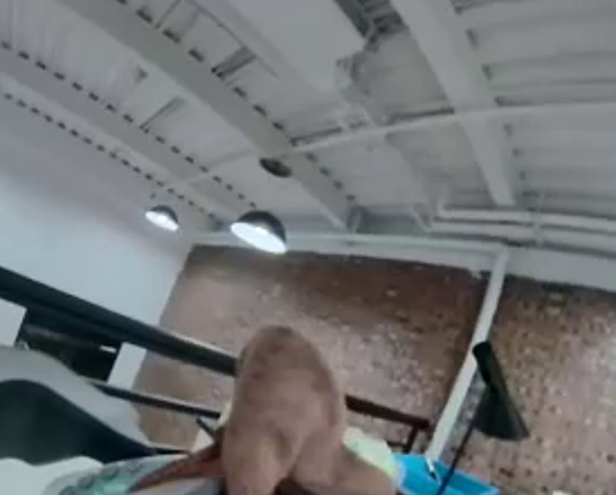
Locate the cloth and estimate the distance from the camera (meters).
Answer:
(264,412), 0.104 meters

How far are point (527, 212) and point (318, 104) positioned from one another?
182.5cm

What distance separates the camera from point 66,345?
424.3 centimetres

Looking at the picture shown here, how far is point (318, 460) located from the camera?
0.102 m

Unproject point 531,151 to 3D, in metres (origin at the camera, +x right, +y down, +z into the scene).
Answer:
(1.618, -0.732, 2.305)

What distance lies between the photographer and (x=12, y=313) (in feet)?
12.083

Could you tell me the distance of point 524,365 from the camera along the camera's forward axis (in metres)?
2.333

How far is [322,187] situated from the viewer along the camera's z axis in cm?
377.0

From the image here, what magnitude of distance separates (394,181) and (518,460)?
2.499 metres

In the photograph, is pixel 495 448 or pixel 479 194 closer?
pixel 495 448

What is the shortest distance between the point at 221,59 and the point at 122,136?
6.840 feet

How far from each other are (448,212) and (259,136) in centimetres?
180.3

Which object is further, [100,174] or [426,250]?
[100,174]

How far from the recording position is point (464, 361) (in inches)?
104.77

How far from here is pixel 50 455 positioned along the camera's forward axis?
12.3cm

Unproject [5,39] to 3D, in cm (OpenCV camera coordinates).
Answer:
(-319.1, -255.0, 269.0)

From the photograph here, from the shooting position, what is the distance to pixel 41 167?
13.678 feet

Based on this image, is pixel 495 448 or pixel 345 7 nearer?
pixel 345 7
